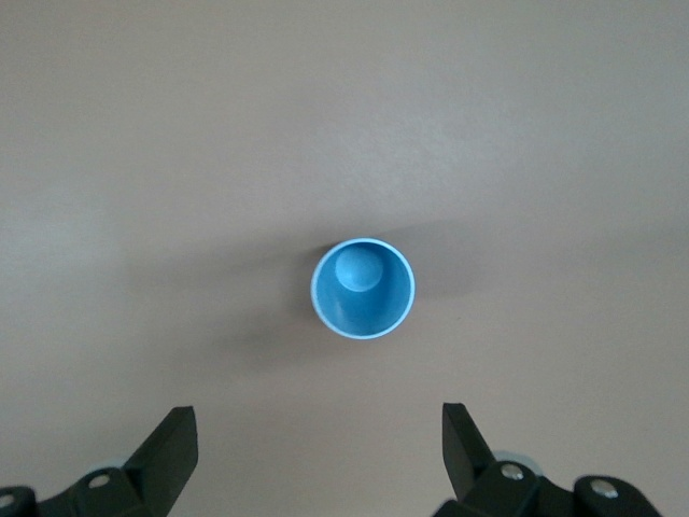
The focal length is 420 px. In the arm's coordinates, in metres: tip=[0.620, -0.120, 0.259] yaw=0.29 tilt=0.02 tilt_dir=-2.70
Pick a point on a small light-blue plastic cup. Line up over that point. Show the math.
Small light-blue plastic cup: pixel (362, 282)
Spot straight below the gripper: (339, 290)
Gap right in the picture: about 0.024 m
Gap up in the picture: about 0.005 m
Picture right, in the arm's axes = (cos(yaw), sin(yaw)) = (cos(0.29), sin(0.29)) = (0.958, 0.286)
Picture up, in the arm's axes = (-sin(yaw), cos(yaw)) = (-0.286, 0.958)
Move = gap right * picture right + gap up * picture up = 0.024 * (0.958, 0.286) + 0.005 * (-0.286, 0.958) = (0.022, 0.012) m
Target = tip + move = (0.620, -0.120) + (0.022, 0.012) = (0.642, -0.108) m
Distance to move = sqrt(0.022^2 + 0.012^2) = 0.025 m
Lined up already (within 0.02 m)? 0.025 >= 0.02, so no
